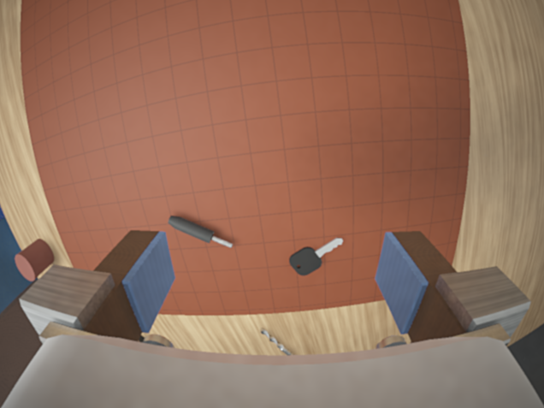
> point 258,44 vs the key @ 310,257, which is further away
the key @ 310,257
> Range to the cylinder @ 34,259? Roughly is fine.
approx. 206 mm
> In this photo, does the plug @ 196,230 lie less than 110 mm from the point the shot was taken from? Yes or no?
no
> depth from camera for point 222,31
Roughly is fine.
approx. 159 mm
> Camera-to-point 32,79 range? Roughly is fine.
approx. 165 mm
> Say whether point 160,90 is located less than 300 mm from the camera that shot this. Yes or no?
yes
> Is point 426,4 less than 300 mm from the camera? Yes or no?
yes
> Estimate depth: point 494,26. Roughly is fine.
approx. 139 mm
